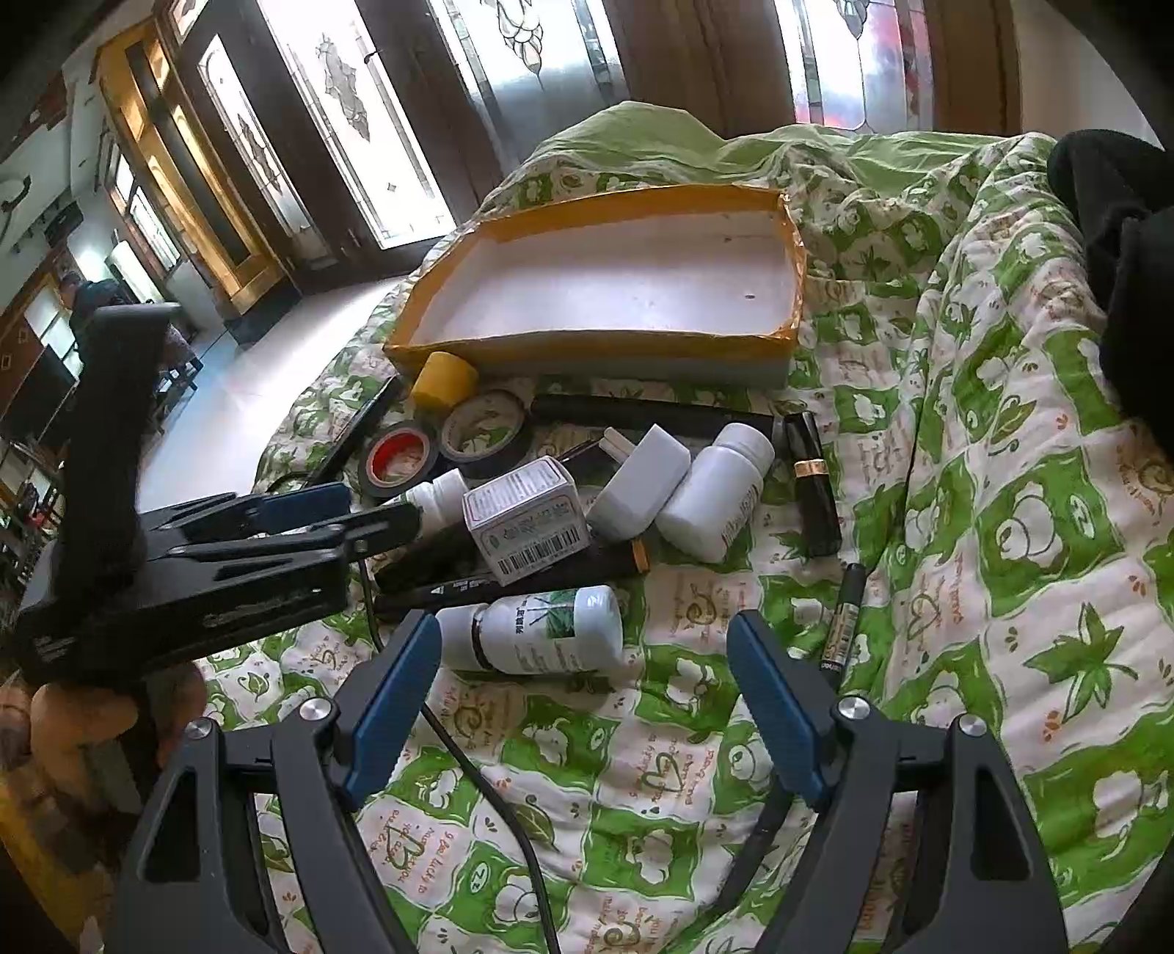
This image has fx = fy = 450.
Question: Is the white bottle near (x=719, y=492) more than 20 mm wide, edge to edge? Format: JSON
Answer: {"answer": true}

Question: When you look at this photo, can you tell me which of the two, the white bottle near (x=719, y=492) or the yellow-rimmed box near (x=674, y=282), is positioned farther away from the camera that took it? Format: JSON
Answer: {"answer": "yellow-rimmed box"}

